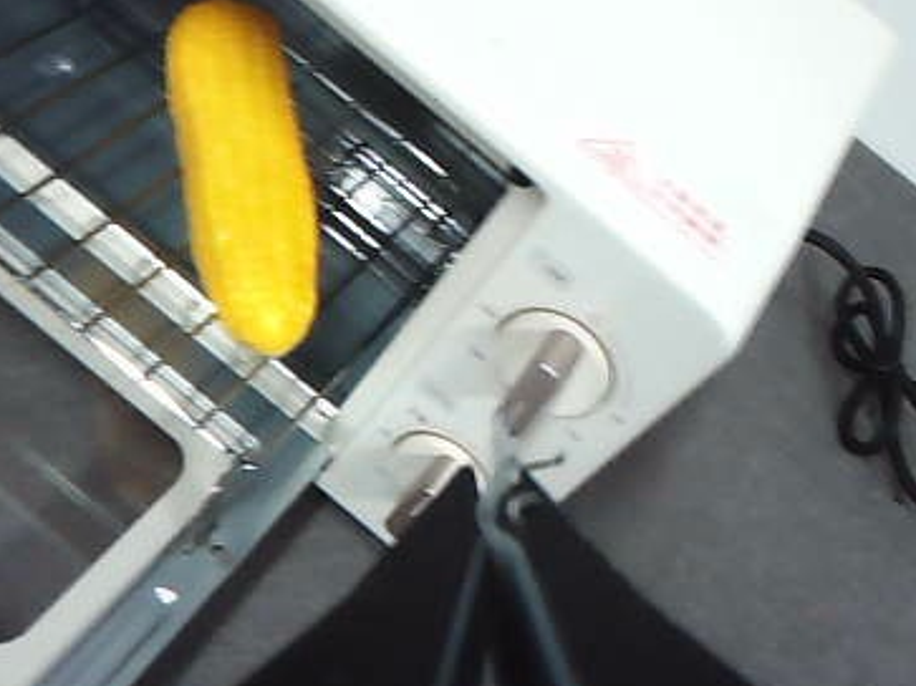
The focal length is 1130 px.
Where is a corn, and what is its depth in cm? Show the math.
Pixel: (248, 185)
Edges: (182, 186), (306, 166)
Span in the image = sqrt((306 - 182)^2 + (186 - 166)^2) = 126 px
Real span ≈ 4.0 cm
Depth = focal length * real span / span in the image = 1130 * 4.0 / 126 = 35.9 cm
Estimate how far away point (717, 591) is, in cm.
50.9
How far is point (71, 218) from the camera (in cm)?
40.4
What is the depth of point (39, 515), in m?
0.39
